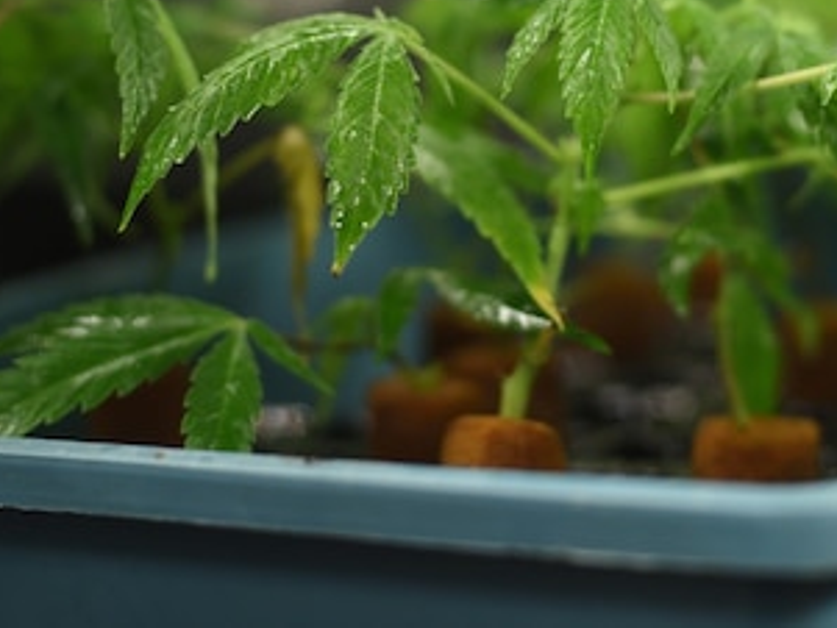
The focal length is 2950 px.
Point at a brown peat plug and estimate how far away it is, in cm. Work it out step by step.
Location: (421, 412)
Opposite edges: (368, 434), (493, 387)
Size in pixels = sqrt((493 - 368)**2 + (434 - 387)**2) = 134 px
Real size ~ 3.5 cm
Distance from the camera = focal length * real size / size in pixels = 2950 * 3.5 / 134 = 77.1 cm
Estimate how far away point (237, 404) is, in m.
0.685
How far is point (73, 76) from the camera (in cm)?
79.3
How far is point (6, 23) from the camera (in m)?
0.800
